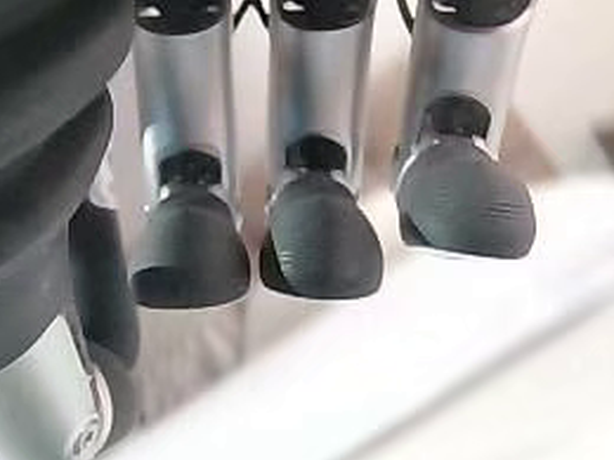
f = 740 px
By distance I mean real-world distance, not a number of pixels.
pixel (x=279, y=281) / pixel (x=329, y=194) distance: 22 mm
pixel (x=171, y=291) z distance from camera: 147 mm
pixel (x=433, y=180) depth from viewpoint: 145 mm
